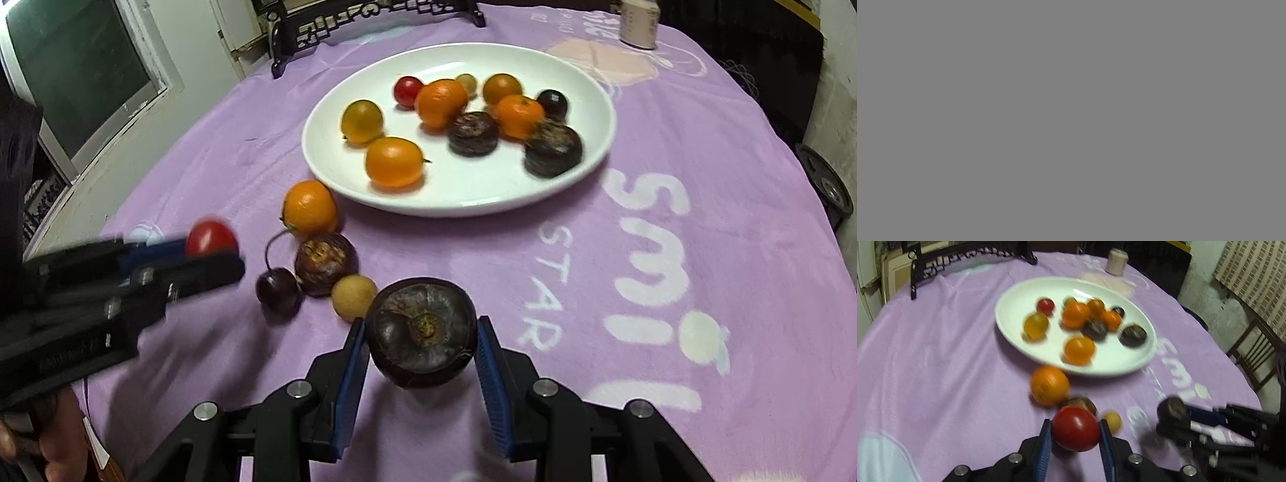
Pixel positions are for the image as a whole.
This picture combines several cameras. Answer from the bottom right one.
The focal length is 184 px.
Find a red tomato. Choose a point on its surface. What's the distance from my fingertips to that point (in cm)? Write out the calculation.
Where the fingertips would meet: at (1074, 425), depth ≈ 13.1 cm
Red tomato: at (1075, 428), depth ≈ 10.1 cm
Ahead = object depth - fingertip depth = 10.1 - 13.1 = -3.0 cm
Right of the fingertips ≈ 0.1 cm
Down from the fingertips ≈ -0.6 cm
Distance = √(ahead² + right² + down²) = √((-3.0)² + 0.1² + (-0.6)²) = 3.1 cm
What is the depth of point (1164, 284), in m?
1.301
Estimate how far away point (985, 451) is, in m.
0.148
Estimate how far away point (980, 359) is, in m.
0.208
